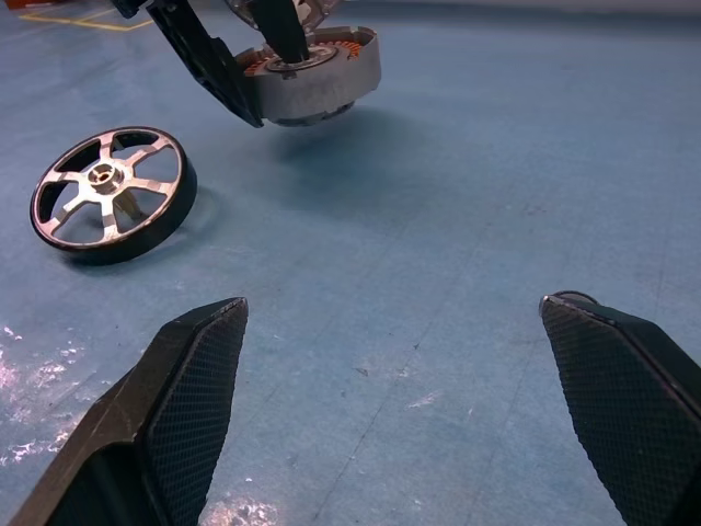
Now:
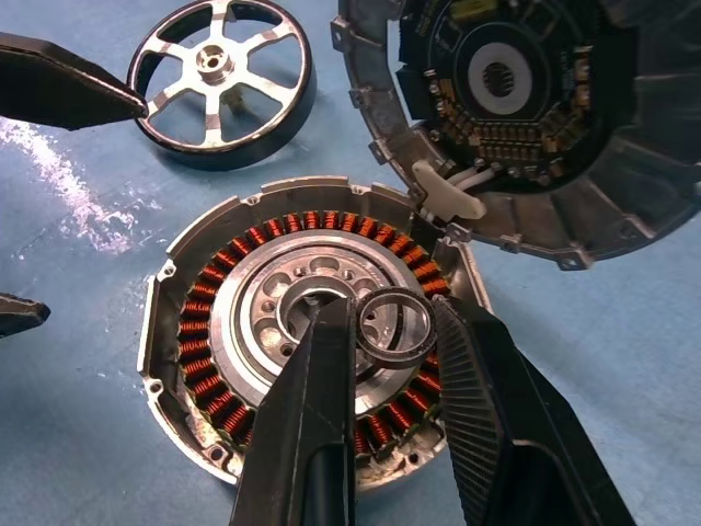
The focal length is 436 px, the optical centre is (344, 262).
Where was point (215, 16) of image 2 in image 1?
[103, 146]
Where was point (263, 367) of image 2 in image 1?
hidden
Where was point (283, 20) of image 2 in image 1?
[159, 137]
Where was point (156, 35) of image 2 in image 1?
[54, 170]
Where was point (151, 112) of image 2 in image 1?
[54, 226]
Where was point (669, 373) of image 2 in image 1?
[513, 307]
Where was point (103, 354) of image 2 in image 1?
[18, 430]
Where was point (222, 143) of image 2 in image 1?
[119, 234]
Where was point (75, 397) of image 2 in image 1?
out of view
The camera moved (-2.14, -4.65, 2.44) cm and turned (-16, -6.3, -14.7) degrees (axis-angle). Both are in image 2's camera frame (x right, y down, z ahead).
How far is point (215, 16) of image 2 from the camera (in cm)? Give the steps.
Match in image 1: (103, 146)
Lens distortion: small
Without the rotation = (103, 146) rotated by (16, 6.3, 14.7) degrees = (189, -47)
Parallax in y = -47 - 16 = -63 px
Pixels from centre = -47 - 262 = -309 px
Depth = (focal length * move down - pixels from centre * move ahead) / parallax = (436 * (-4.65) - (-309) * 2.44) / (-63) = (-2027.4 - (-753.96)) / (-63) = -1273.44 / (-63) = 20.2 cm
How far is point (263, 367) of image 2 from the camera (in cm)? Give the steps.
Match in image 1: hidden, so can't triangulate
Depth by eye: about 11.8 cm
